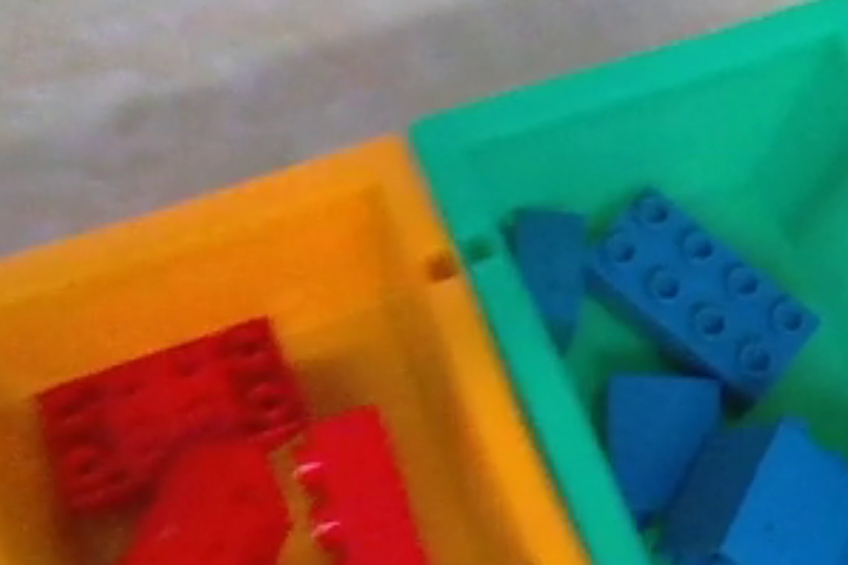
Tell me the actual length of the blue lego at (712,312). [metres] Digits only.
0.061
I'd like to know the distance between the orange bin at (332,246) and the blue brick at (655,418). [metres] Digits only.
0.098
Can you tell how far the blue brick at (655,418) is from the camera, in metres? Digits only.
0.308
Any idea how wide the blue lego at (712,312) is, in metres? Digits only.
0.034
